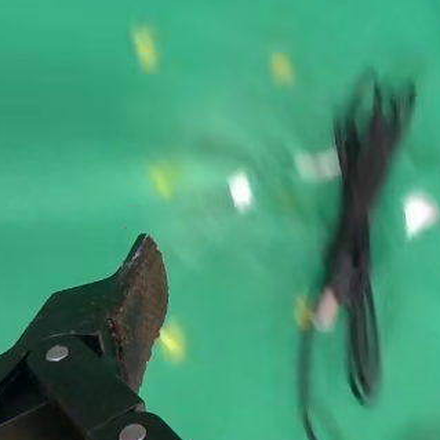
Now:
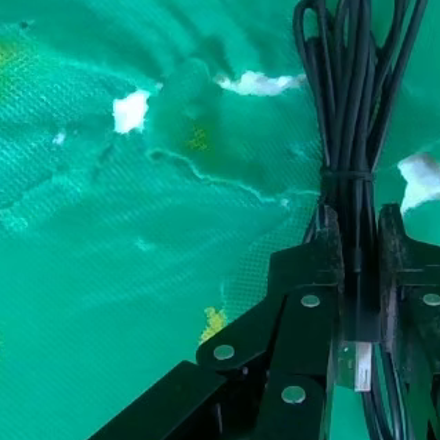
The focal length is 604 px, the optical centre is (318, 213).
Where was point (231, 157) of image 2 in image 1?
[301, 211]
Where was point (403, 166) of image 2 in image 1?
[404, 205]
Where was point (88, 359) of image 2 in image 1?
[236, 334]
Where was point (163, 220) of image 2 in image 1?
[268, 250]
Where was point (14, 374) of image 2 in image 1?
[196, 345]
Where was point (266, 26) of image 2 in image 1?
[312, 135]
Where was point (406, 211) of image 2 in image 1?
[410, 232]
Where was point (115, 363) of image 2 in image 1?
[250, 335]
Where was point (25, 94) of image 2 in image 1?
[187, 188]
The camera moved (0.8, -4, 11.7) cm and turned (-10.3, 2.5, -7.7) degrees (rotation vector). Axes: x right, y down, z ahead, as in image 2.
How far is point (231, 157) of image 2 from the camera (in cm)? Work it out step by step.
In image 1: (301, 211)
Lens distortion: small
Without the rotation = (301, 211) rotated by (10.3, -2.5, 7.7) degrees = (282, 97)
Parallax in y = 97 − 157 = -60 px
Pixels from centre = 97 − 213 = -116 px
Depth = (focal length × move down − pixels from centre × move ahead) / parallax = (604 × (-4) − (-116) × 11.7) / (-60) = (-2416 − (-1357.2)) / (-60) = -1058.8 / (-60) = 17.6 cm
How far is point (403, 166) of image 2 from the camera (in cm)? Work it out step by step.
In image 1: (404, 205)
Lens distortion: small
Without the rotation = (404, 205) rotated by (10.3, -2.5, 7.7) degrees = (386, 106)
Parallax in y = 106 − 166 = -60 px
Pixels from centre = 106 − 213 = -107 px
Depth = (focal length × move down − pixels from centre × move ahead) / parallax = (604 × (-4) − (-107) × 11.7) / (-60) = (-2416 − (-1251.9)) / (-60) = -1164.1 / (-60) = 19.4 cm
